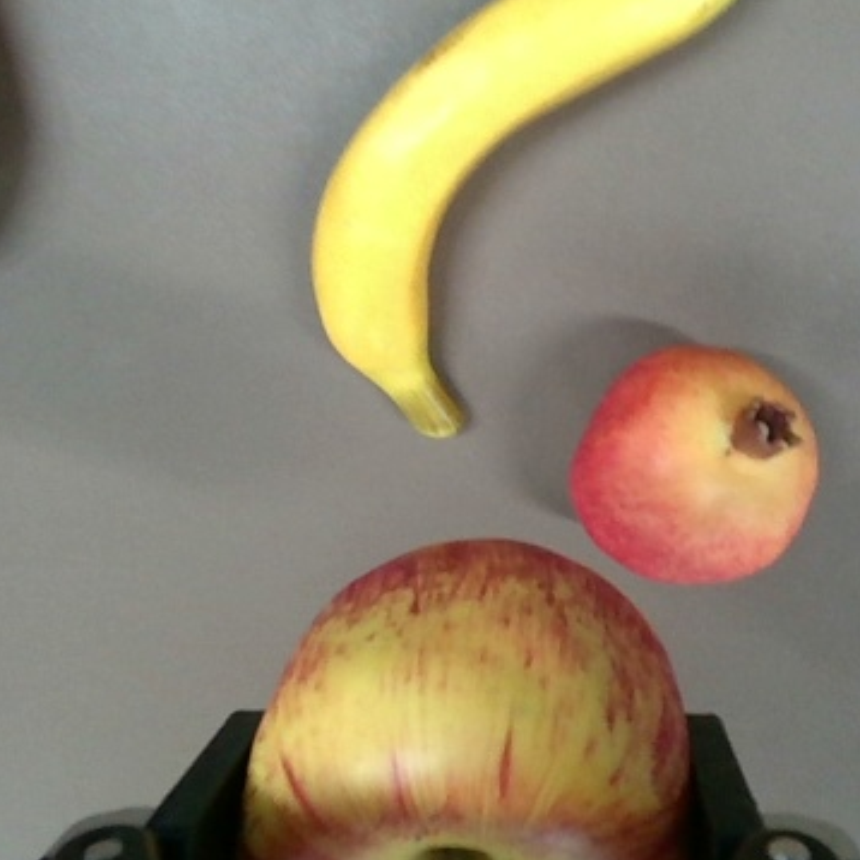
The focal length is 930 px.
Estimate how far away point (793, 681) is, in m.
0.37
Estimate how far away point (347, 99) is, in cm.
31.9
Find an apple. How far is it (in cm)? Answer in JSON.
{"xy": [467, 774], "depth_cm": 11.6}
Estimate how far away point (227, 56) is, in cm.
31.7
